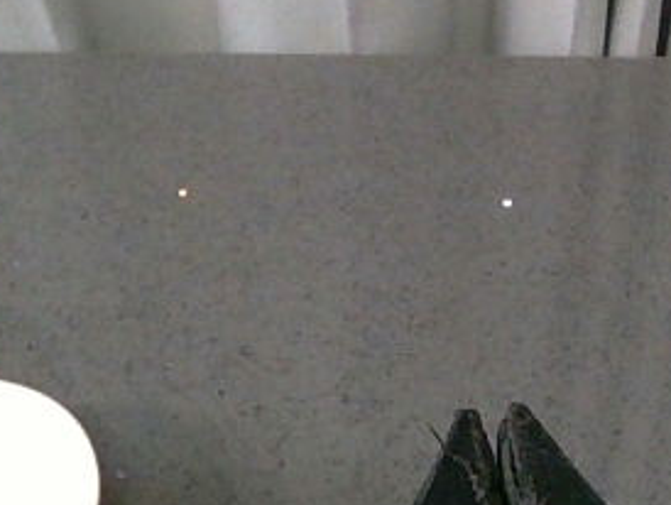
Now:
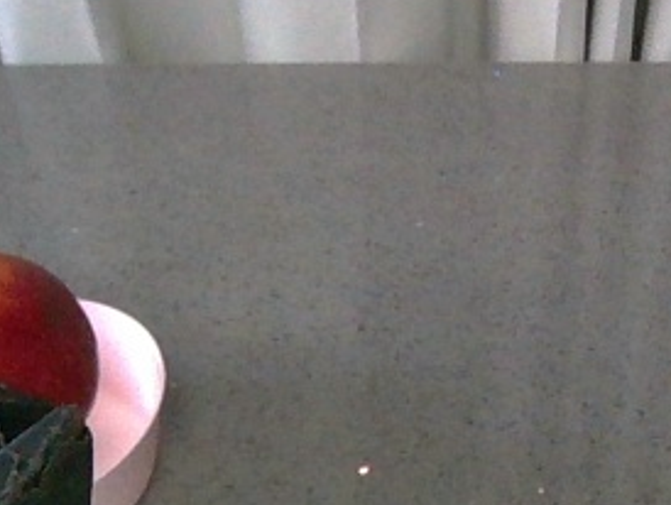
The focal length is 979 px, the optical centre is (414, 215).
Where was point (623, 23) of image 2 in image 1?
[649, 13]
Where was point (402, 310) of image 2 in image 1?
[395, 375]
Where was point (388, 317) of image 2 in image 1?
[377, 385]
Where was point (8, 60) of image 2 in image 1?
out of view
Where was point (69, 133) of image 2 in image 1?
[18, 140]
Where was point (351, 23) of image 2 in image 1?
[341, 10]
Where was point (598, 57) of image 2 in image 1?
[620, 51]
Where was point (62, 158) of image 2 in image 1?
[7, 170]
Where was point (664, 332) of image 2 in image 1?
out of view
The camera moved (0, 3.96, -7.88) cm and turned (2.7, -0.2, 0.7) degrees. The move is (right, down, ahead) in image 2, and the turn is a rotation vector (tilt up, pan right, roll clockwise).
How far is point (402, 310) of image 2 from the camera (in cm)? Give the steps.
In image 1: (395, 375)
Lens distortion: small
Corrected for the turn = (395, 375) rotated by (-2.7, 0.2, -0.7) degrees = (401, 423)
Shift in y = 423 - 310 = 113 px
Pixels from centre = 423 - 215 = 208 px
Depth = (focal length × move down - pixels from centre × move ahead) / shift = (979 × 3.96 - 208 × (-7.88)) / 113 = (3876.84 - (-1639.04)) / 113 = 5515.88 / 113 = 48.8 cm
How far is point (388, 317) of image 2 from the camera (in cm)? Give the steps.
In image 1: (377, 385)
Lens distortion: small
Corrected for the turn = (377, 385) rotated by (-2.7, 0.2, -0.7) degrees = (382, 433)
Shift in y = 433 - 317 = 116 px
Pixels from centre = 433 - 215 = 218 px
Depth = (focal length × move down - pixels from centre × move ahead) / shift = (979 × 3.96 - 218 × (-7.88)) / 116 = (3876.84 - (-1717.84)) / 116 = 5594.68 / 116 = 48.2 cm
